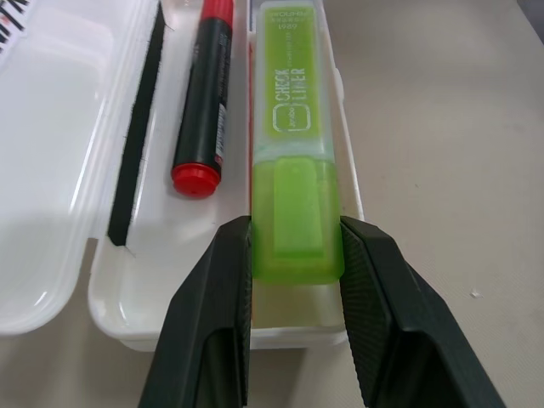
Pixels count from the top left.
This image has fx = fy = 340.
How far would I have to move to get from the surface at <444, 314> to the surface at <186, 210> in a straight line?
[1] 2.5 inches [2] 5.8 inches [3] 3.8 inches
[3]
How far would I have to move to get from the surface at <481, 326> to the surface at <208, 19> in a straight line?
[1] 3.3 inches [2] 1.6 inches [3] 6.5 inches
[3]
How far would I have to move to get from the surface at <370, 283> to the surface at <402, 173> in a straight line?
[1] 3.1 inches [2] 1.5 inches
[1]
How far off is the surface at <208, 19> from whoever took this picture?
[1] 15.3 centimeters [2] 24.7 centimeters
[1]
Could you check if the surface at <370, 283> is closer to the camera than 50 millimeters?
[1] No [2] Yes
[1]
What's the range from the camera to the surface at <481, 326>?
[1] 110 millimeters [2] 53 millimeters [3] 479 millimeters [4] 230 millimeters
[1]
